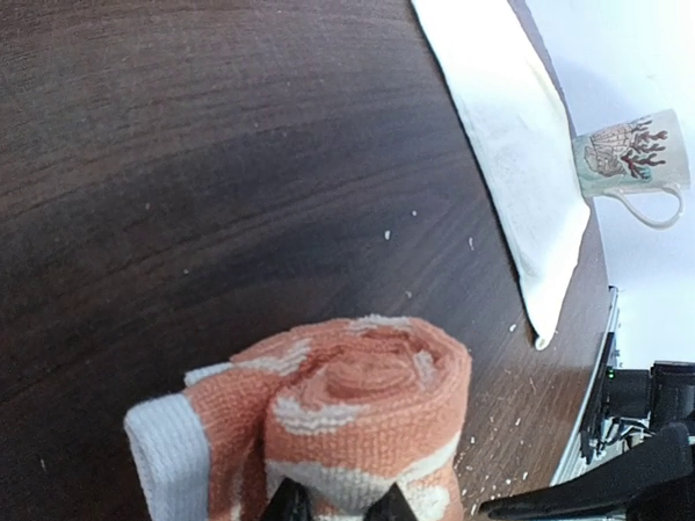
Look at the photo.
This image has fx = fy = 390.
If the robot moves its gripper to the right, does the gripper move toward the printed mug located at (639, 156)?
Options: No | Yes
Yes

To get to the orange towel located at (342, 406), which way along the depth axis does the printed mug located at (639, 156) move, closer to the camera or farther from it?
Options: farther | closer
closer

What horizontal direction, left or right, takes the printed mug located at (639, 156) to the orange towel located at (342, 406) in this picture?
Options: left | right
left

Vertically in the frame, which direction is the orange towel located at (342, 406) from the printed mug located at (639, 156): down or up?
Options: down | up
down

